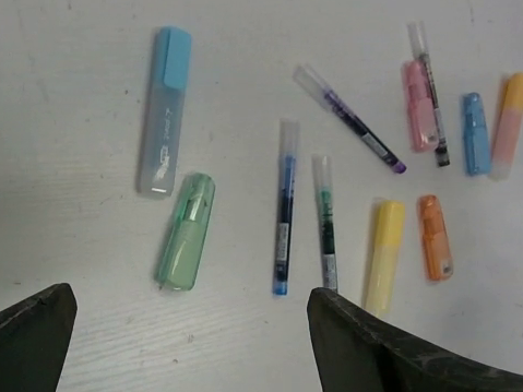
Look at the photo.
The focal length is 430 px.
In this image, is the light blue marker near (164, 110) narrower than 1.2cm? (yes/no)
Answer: No.
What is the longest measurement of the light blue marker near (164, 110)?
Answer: Roughly 11.7cm.
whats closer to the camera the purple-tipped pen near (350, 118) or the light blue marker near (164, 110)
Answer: The light blue marker.
